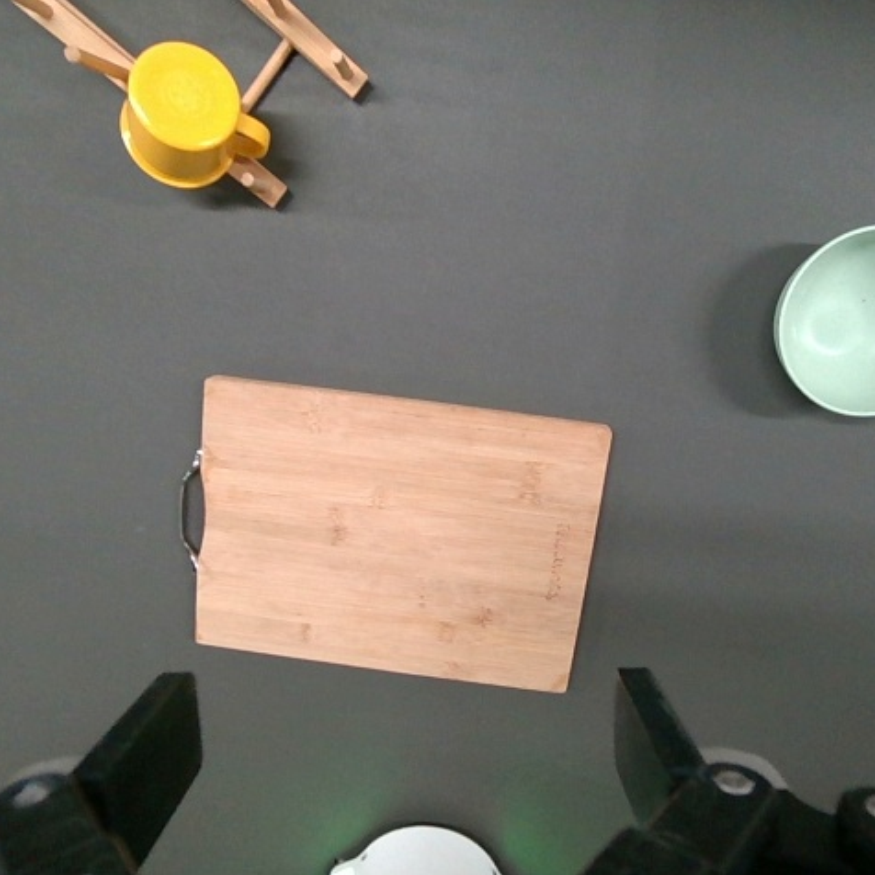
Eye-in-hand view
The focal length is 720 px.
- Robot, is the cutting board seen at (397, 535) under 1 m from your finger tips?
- yep
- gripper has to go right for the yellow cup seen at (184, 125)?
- nope
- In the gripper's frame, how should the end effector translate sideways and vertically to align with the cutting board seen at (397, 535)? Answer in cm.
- The alignment correction needed for the cutting board seen at (397, 535) in the gripper's own frame is 3.7 cm to the left and 4.9 cm down.
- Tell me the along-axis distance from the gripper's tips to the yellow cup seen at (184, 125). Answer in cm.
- The yellow cup seen at (184, 125) is 30.2 cm ahead.
